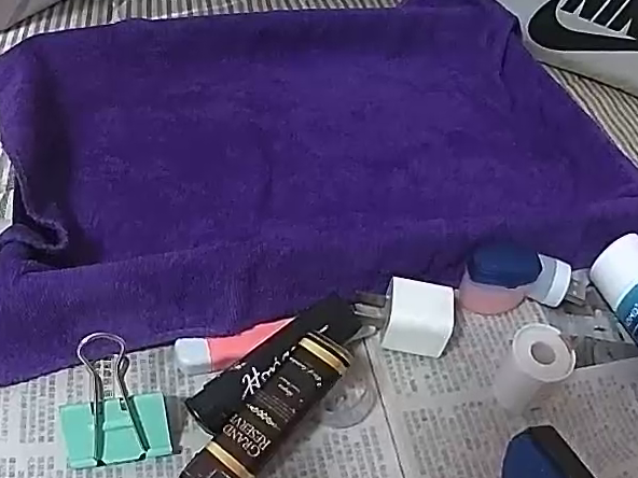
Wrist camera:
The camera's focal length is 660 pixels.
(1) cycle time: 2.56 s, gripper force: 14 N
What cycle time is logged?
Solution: 2.56 s
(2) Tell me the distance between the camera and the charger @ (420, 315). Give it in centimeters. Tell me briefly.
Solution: About 27.5 cm from the camera.
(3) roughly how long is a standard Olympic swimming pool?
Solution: An Olympic swimming pool is 50 metres long.
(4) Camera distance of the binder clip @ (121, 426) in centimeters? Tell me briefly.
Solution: Maybe 24.8 cm.
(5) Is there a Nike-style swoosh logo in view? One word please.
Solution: Yes
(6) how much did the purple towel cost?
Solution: I can't tell the towel's price from a photo.
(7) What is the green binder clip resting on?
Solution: The green binder clip is resting on newspaper.
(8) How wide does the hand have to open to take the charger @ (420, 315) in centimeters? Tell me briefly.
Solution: 3.2 cm wide.
